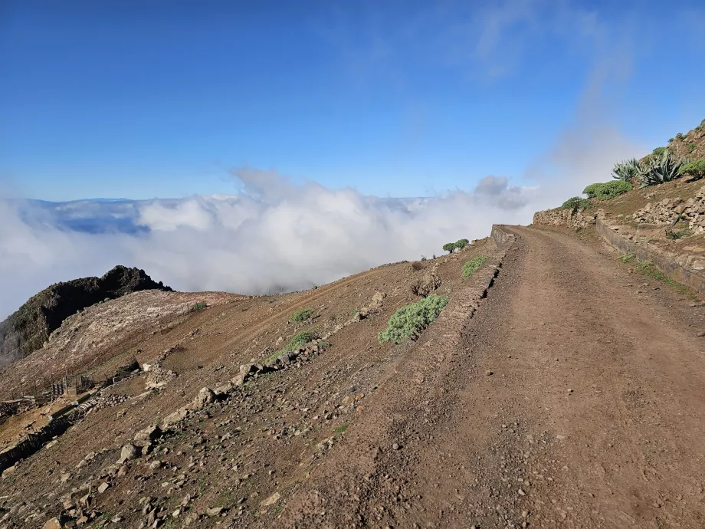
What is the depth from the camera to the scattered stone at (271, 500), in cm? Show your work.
Edges: (262, 506), (280, 494)
Actual size across the view ≈ 23.5 cm
Size in the image = sqrt((280 - 262)^2 + (506 - 494)^2) = 22 px
Focal length ≈ 400 px
Distance = focal length * actual size / size in the image = 400 * 23.5 / 22 = 427.3 cm
